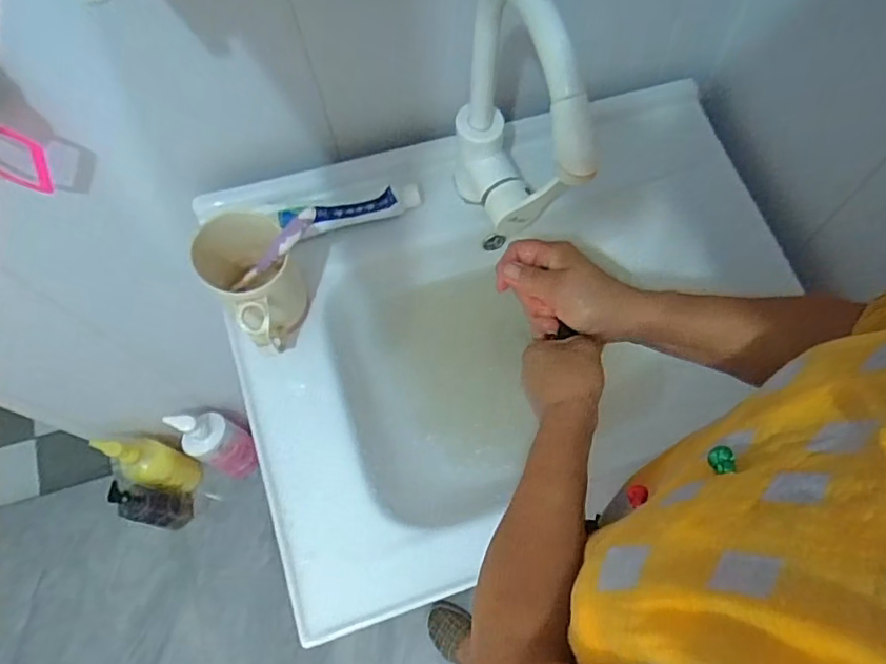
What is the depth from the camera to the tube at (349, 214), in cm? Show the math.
Edge pixels: (280, 227), (420, 196)
Actual size across the line of sight ~ 15.5 cm
Size in pixels = sqrt((420 - 280)**2 + (227 - 196)**2) = 143 px
Focal length ~ 590 px
Distance = focal length * actual size / size in pixels = 590 * 15.5 / 143 = 64.0 cm
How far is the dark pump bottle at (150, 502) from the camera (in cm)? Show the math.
Edge pixels: (107, 497), (194, 515)
Actual size across the line of sight ~ 17.4 cm
Size in pixels = sqrt((194 - 107)**2 + (515 - 497)**2) = 89 px
Distance = focal length * actual size / size in pixels = 590 * 17.4 / 89 = 115.3 cm
